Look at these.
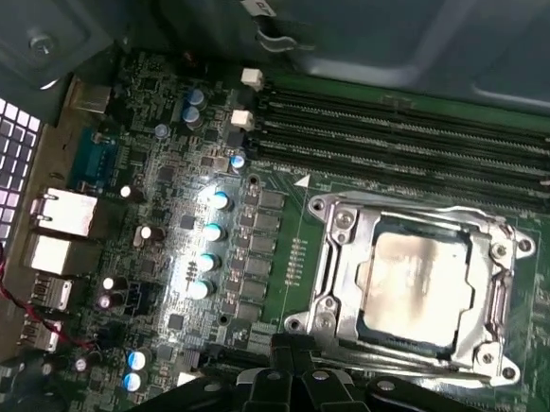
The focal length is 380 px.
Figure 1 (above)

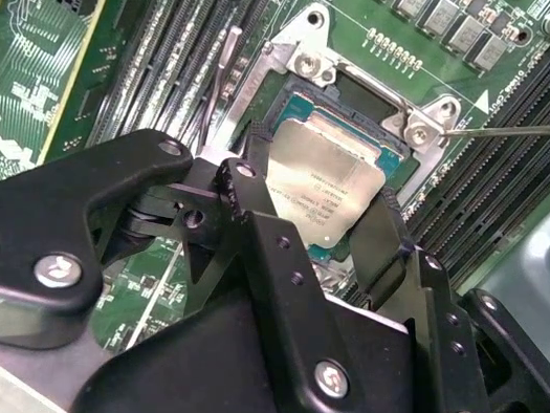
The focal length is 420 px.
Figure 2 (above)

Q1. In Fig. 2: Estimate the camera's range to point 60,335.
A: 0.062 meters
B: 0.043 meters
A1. A: 0.062 meters

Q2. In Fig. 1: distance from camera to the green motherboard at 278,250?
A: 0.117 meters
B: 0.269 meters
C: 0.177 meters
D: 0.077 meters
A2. C: 0.177 meters

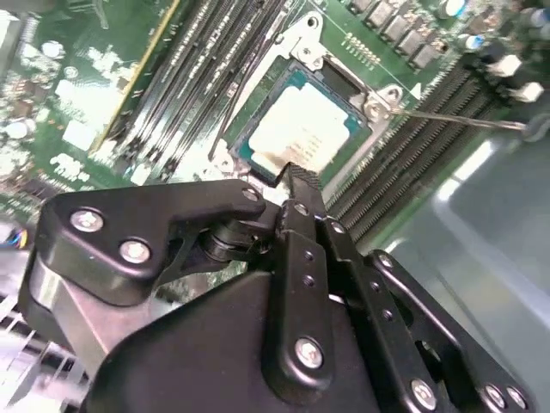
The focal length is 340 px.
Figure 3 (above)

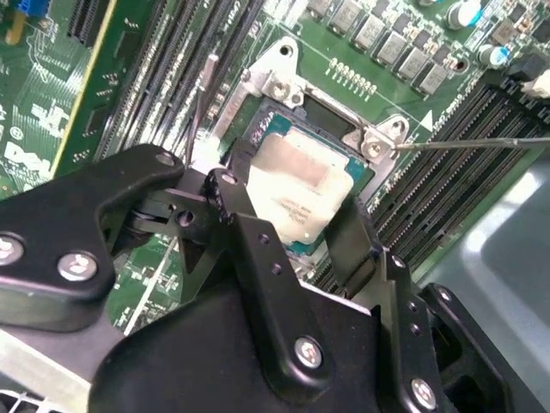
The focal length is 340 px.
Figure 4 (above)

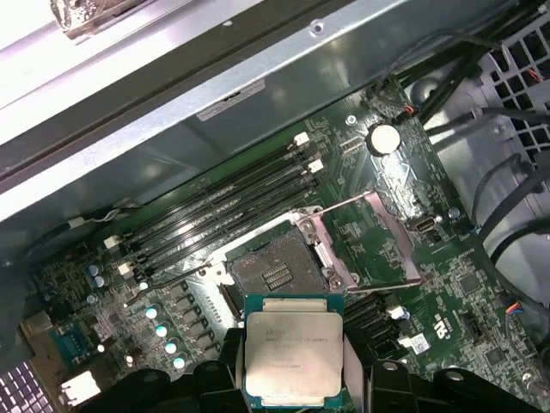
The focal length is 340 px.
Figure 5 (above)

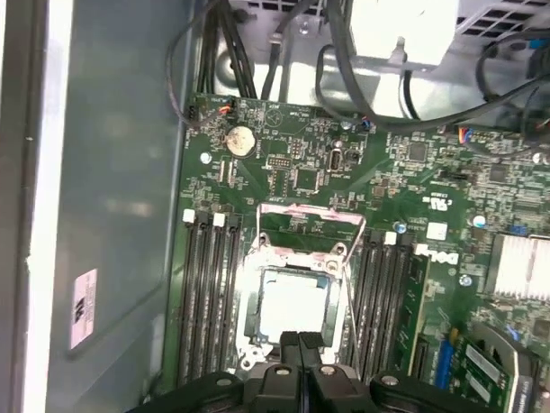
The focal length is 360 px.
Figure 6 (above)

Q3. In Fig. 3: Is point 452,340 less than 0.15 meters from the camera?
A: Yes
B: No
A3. A: Yes

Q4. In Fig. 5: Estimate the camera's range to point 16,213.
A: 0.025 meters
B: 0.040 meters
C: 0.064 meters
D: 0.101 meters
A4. D: 0.101 meters

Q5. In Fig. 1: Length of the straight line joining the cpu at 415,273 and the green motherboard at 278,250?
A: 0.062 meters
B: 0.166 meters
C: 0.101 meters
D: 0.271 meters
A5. A: 0.062 meters

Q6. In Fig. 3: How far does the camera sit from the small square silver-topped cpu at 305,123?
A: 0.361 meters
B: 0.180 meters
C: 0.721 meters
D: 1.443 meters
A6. B: 0.180 meters

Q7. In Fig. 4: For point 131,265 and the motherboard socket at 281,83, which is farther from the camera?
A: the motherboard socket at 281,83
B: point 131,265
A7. B: point 131,265

